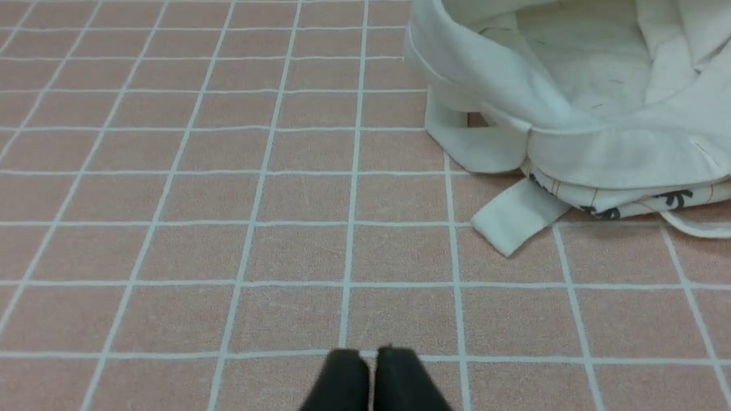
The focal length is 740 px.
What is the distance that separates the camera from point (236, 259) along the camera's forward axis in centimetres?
32.9

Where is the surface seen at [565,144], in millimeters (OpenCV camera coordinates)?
(80, -25, 300)

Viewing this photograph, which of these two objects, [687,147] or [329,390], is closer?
[329,390]

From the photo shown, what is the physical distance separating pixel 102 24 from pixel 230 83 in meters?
0.125

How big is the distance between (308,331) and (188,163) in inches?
5.23

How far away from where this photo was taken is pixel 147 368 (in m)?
0.285

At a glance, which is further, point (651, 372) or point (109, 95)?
point (109, 95)

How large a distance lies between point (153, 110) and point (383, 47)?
0.489 feet

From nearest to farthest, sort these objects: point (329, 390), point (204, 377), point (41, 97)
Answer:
point (329, 390) < point (204, 377) < point (41, 97)

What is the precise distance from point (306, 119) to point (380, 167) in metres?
0.061

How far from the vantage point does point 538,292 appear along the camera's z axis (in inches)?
12.32

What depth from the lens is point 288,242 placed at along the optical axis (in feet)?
1.106

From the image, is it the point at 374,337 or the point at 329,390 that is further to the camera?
the point at 374,337

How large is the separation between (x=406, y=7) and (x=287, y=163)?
18.7 centimetres

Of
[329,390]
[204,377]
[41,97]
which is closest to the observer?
[329,390]

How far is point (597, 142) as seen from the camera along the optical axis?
11.87 inches

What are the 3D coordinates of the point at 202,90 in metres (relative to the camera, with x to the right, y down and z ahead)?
(-0.096, -0.068, 0.437)

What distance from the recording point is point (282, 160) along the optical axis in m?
0.384

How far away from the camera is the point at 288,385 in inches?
10.96

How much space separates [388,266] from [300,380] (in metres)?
0.069

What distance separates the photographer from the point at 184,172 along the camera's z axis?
1.242 feet

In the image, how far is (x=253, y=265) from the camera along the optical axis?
32.6 centimetres

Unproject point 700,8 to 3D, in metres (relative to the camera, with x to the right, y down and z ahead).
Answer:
(0.178, -0.105, 0.400)
